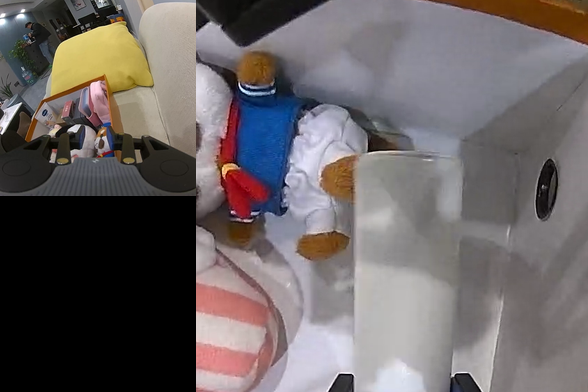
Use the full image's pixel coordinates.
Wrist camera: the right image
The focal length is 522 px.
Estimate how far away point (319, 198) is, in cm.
20.5
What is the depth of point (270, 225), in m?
0.231
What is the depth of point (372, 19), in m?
0.153
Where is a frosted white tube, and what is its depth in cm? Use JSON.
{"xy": [406, 287], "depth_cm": 12.6}
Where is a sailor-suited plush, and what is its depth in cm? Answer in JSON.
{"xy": [210, 147], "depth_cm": 18.9}
